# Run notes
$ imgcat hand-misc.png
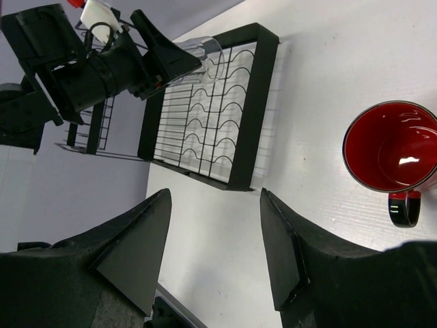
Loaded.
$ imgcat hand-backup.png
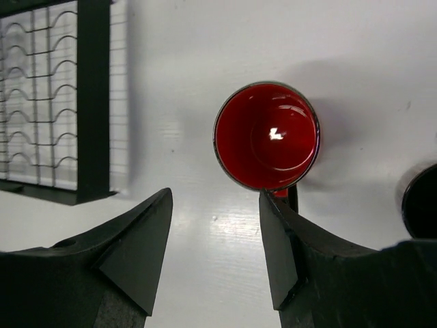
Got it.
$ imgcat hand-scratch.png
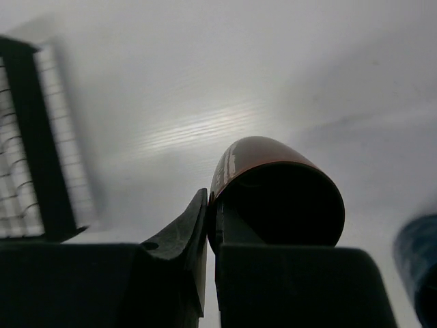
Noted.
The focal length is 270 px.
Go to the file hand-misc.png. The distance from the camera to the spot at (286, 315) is eighty-five millimetres.
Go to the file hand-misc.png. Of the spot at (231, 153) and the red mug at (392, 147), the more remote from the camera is the spot at (231, 153).
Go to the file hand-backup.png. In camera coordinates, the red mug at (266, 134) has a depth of two hundred eighty-nine millimetres.
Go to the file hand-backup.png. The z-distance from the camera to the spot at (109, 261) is seventy-one millimetres.
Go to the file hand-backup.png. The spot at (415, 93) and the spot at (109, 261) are two hundred seventy-seven millimetres apart.
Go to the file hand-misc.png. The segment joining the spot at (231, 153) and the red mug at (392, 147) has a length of two hundred eighty-six millimetres.
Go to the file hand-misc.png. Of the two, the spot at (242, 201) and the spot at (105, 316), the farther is the spot at (242, 201).
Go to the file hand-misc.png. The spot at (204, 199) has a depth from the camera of six hundred four millimetres.
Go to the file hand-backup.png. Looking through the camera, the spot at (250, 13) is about two hundred ninety-three millimetres away.
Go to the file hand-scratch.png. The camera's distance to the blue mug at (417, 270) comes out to two hundred five millimetres.
